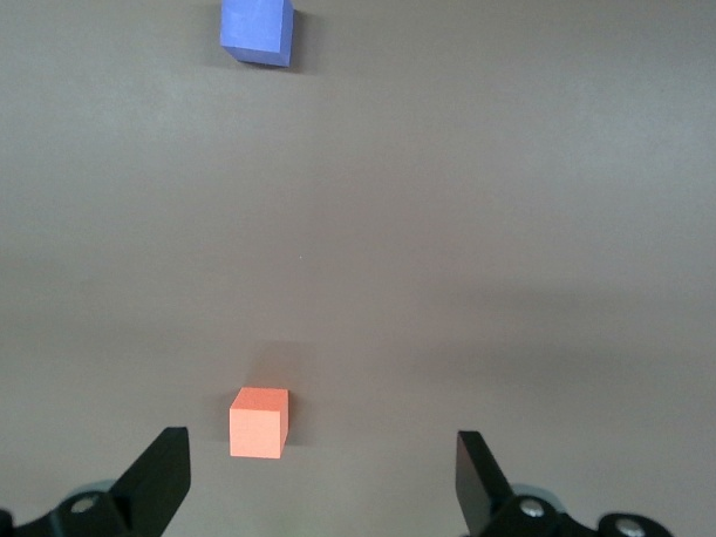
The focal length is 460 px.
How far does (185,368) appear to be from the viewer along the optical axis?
0.579 m

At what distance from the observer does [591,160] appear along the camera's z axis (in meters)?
0.524

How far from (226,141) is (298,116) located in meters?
0.087

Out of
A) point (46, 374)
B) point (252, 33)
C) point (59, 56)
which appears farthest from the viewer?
point (46, 374)

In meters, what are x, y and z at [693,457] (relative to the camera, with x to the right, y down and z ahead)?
(0.449, 0.254, 0.600)

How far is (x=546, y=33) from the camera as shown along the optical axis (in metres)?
0.497

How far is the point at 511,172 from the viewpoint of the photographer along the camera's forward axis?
528 millimetres

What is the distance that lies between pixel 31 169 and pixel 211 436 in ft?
1.301

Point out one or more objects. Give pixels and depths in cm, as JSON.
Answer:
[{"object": "orange block", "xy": [260, 422], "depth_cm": 52.8}, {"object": "purple block", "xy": [257, 26], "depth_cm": 44.0}]

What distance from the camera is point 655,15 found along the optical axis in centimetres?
49.4

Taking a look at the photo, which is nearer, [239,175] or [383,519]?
[239,175]

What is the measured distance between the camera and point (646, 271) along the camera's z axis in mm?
550

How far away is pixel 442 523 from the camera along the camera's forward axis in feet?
2.047

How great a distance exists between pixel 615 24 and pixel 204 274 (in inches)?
21.58

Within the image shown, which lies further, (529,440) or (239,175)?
(529,440)

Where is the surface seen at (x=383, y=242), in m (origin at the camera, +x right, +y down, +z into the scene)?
(0.031, -0.031, 0.545)

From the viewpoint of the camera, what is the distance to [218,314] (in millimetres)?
565

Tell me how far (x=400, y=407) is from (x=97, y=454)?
41.4cm
